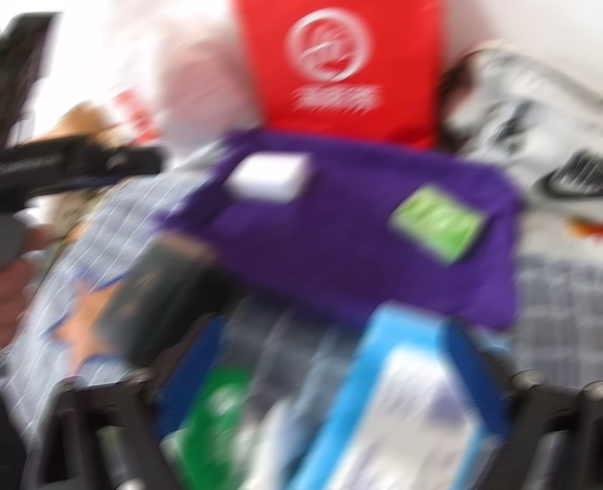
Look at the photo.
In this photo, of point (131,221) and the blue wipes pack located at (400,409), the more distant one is point (131,221).
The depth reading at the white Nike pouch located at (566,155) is 188 millimeters.
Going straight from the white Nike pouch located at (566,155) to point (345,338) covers 293 millimeters.
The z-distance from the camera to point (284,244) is 287 millimeters.
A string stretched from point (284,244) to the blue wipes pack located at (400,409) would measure 194 millimeters.
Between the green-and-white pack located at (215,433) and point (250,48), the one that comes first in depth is the green-and-white pack located at (215,433).
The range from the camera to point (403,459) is 111 millimeters.
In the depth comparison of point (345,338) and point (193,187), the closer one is point (345,338).
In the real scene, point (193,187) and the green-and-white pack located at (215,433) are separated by 329 millimeters, point to point.
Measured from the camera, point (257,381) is 211 millimeters away.
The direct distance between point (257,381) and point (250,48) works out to 359 millimeters.
